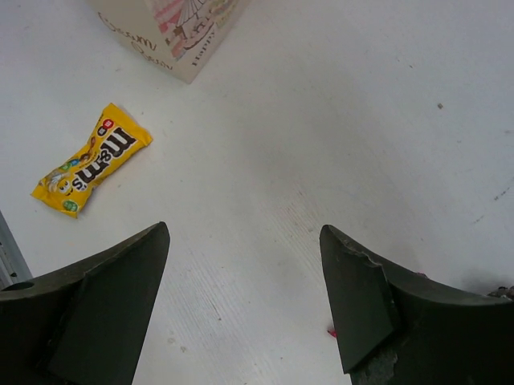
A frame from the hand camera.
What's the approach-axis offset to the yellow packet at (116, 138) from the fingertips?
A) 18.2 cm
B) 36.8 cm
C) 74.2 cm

A) 18.2 cm

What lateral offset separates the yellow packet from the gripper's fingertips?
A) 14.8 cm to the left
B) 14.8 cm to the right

A) 14.8 cm to the left

